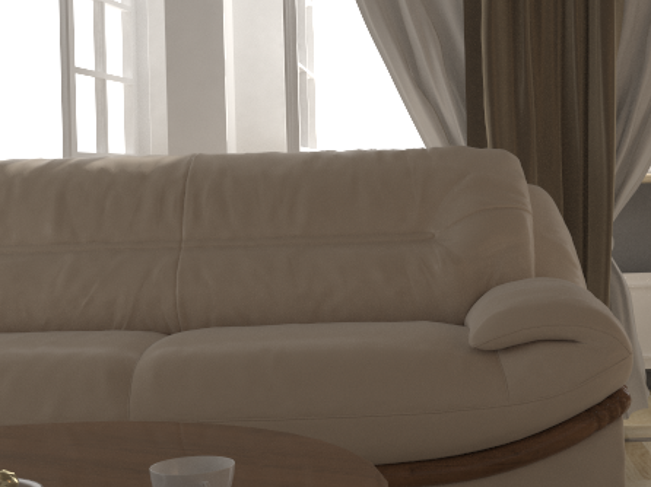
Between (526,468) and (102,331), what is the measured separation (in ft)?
3.44

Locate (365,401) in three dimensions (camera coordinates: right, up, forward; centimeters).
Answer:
(9, -33, 271)

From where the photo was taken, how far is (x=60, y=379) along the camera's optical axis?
279 centimetres

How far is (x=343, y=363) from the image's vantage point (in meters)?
2.75

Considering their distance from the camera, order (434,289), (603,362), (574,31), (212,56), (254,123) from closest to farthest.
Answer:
(603,362)
(434,289)
(574,31)
(212,56)
(254,123)

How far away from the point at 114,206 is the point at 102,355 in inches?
25.6

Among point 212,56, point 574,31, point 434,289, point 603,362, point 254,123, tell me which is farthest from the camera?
point 254,123

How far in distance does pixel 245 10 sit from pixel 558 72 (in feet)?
4.45

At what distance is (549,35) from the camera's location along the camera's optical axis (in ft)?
13.0

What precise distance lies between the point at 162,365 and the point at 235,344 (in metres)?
0.16

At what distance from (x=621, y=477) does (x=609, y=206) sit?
1.35 metres

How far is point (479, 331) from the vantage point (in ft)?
9.00

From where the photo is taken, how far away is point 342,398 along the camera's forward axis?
2.72m

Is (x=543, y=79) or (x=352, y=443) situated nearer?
(x=352, y=443)

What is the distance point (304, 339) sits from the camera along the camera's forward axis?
2.84 meters

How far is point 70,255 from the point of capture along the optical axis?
335 centimetres

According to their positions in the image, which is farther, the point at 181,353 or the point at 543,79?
the point at 543,79

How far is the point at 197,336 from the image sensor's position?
293 centimetres

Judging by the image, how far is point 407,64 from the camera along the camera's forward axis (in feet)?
13.4

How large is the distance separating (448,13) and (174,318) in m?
1.40

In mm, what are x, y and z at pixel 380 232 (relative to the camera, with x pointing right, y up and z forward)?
(141, 28, 3323)

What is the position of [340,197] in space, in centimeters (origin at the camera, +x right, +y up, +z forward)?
(4, 12, 335)

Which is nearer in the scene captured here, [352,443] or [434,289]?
[352,443]
